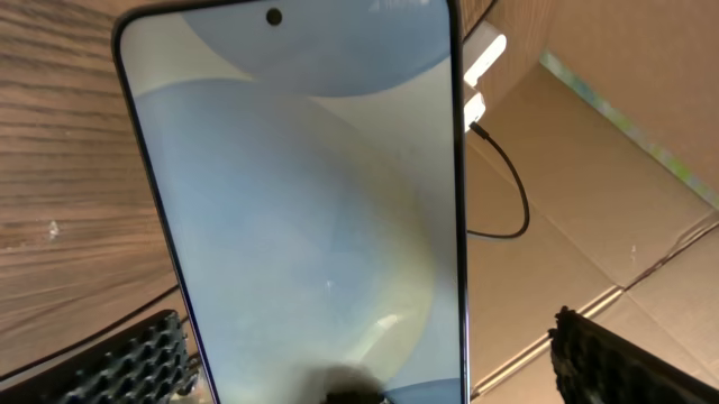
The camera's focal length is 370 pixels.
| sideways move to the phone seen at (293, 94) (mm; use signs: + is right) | -12 |
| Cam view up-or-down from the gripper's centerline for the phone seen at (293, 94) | up |
